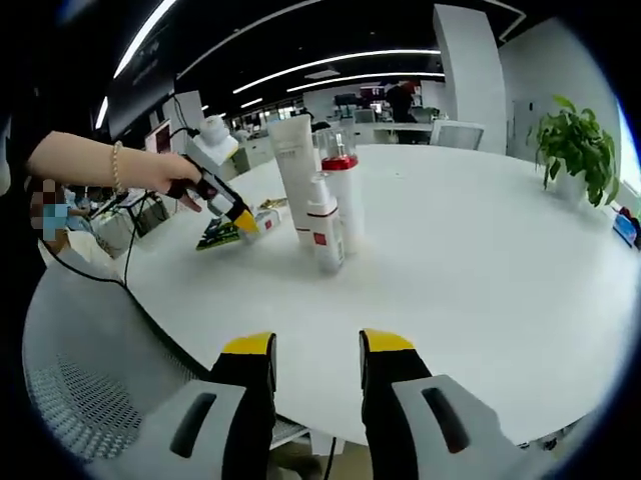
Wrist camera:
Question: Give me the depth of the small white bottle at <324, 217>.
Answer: 221 millimeters.

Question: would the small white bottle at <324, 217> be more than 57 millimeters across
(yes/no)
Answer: No.

